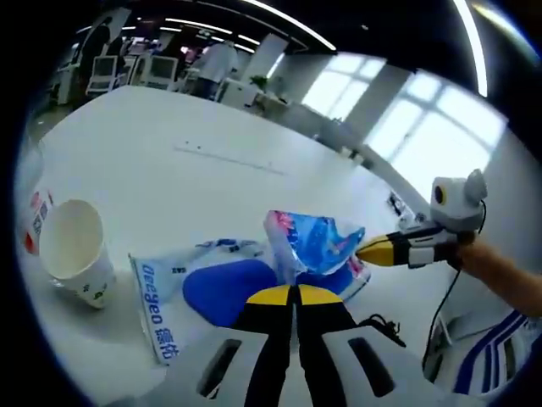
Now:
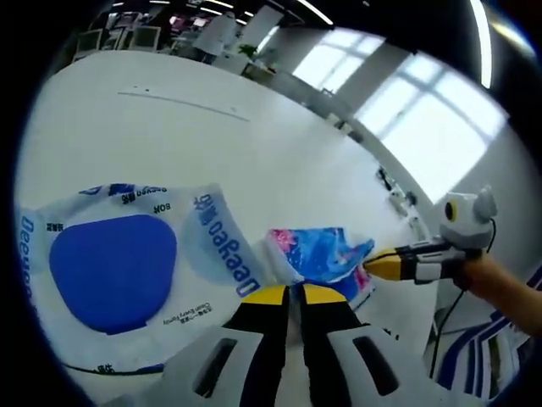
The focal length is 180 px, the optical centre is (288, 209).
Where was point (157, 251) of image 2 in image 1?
[263, 277]
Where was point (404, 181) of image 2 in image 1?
[414, 203]
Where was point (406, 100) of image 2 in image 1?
[411, 121]
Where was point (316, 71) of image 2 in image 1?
[324, 99]
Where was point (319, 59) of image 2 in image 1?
[326, 86]
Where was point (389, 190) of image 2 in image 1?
[399, 215]
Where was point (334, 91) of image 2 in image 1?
[342, 118]
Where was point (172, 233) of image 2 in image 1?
[268, 267]
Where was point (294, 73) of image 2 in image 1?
[303, 102]
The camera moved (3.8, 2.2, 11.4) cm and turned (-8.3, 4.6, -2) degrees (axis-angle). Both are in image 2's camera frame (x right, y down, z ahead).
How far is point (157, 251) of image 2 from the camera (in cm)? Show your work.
In image 1: (263, 277)
Lens distortion: too large to triangulate
Depth ≈ 9.2 cm
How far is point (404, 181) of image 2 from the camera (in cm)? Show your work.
In image 1: (414, 203)
Lens distortion: too large to triangulate
Depth ≈ 182.7 cm
